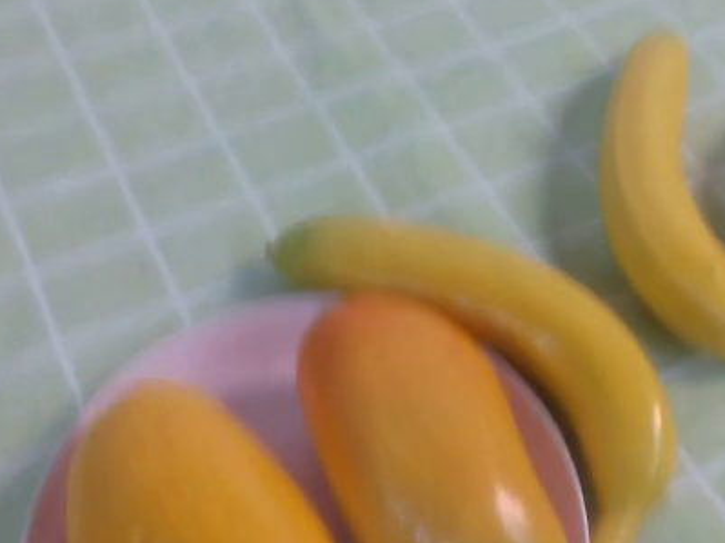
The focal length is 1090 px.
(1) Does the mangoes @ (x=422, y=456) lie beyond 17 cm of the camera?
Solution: yep
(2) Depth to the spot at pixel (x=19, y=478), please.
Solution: about 40.4 cm
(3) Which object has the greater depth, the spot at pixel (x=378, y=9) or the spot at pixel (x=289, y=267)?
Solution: the spot at pixel (x=378, y=9)
